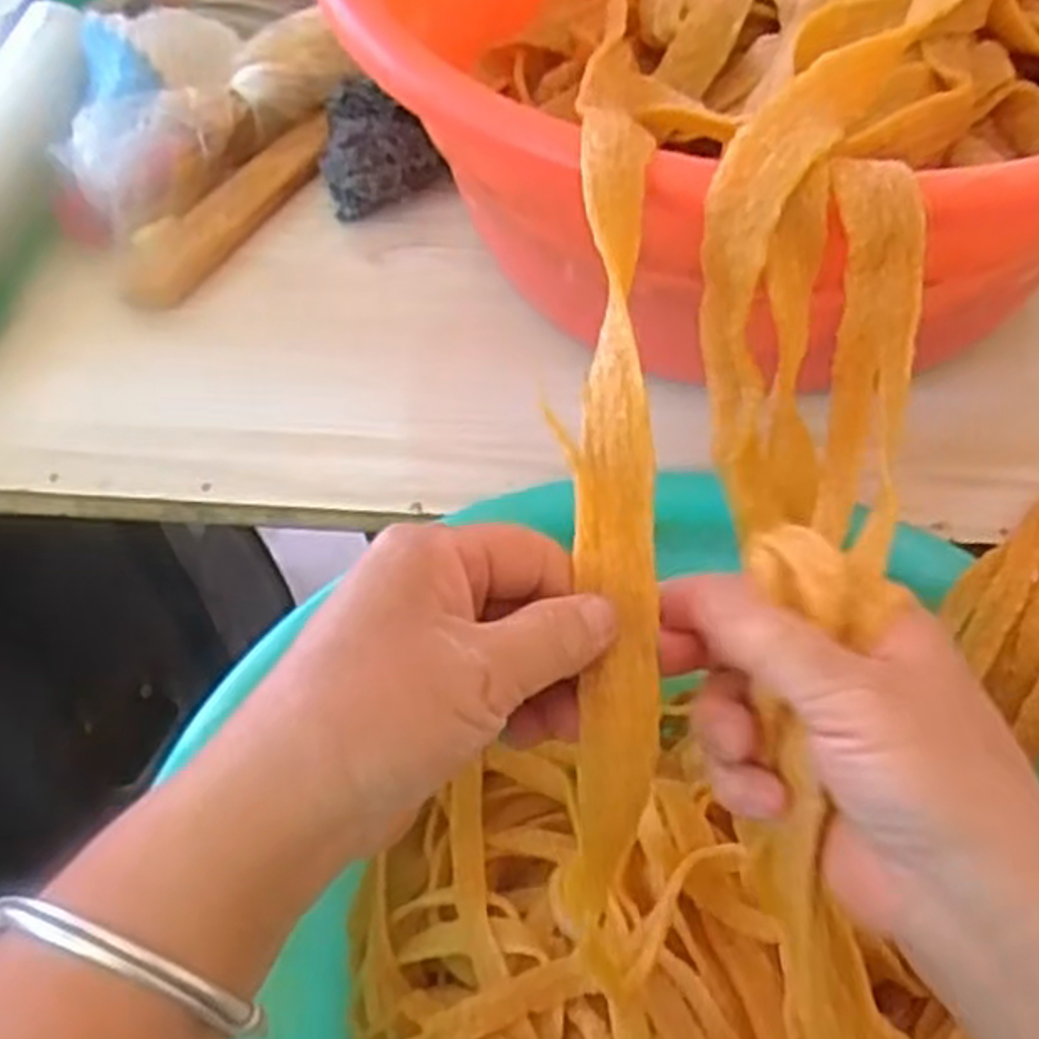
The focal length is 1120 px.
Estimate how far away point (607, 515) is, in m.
0.348
